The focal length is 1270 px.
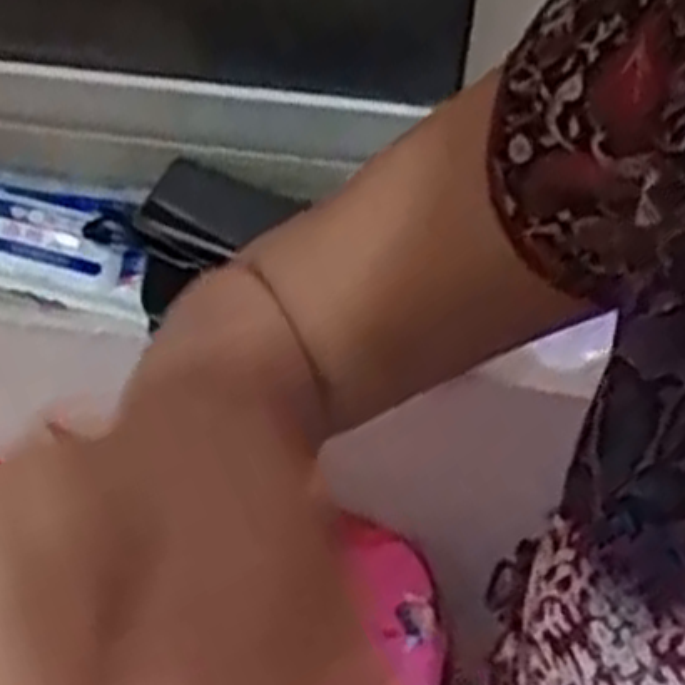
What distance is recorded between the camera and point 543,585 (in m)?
0.310

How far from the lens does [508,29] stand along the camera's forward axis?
68.4cm

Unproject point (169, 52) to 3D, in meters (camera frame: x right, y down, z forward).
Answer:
(-0.175, -0.290, 1.289)

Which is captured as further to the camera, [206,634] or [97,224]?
[97,224]

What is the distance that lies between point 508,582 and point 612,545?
0.091 m

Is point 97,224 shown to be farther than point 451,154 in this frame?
Yes

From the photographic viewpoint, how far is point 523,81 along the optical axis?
346 millimetres

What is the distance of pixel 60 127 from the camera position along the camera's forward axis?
2.547 ft

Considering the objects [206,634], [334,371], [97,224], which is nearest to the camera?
[206,634]

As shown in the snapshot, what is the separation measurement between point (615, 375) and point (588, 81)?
0.250 ft

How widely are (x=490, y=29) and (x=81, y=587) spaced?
0.574 m

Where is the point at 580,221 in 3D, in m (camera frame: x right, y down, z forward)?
(0.061, -0.031, 0.341)

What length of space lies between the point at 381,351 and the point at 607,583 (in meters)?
0.118

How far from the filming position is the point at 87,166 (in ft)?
2.570

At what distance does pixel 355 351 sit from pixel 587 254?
74 millimetres

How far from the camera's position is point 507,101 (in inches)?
13.71

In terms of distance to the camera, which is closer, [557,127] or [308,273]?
[557,127]

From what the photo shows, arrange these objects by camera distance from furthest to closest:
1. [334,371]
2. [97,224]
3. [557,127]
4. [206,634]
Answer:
[97,224]
[334,371]
[557,127]
[206,634]

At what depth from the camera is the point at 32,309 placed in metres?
0.742

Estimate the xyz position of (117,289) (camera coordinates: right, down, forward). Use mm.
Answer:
(-134, -31, 749)

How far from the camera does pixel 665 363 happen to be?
29.2cm

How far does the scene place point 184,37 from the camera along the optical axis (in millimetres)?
1312

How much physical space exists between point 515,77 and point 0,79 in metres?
0.486
